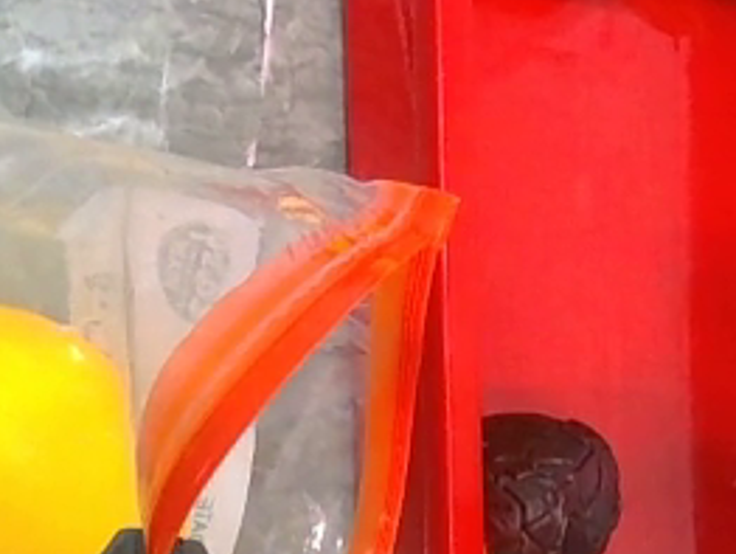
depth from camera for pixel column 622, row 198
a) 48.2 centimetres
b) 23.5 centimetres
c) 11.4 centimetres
a)
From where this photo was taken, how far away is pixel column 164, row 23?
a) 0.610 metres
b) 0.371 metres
b)
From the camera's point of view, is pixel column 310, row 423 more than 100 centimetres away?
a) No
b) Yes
a)
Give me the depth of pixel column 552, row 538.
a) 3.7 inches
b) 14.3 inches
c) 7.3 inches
b)
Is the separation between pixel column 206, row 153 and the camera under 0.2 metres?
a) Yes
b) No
b)
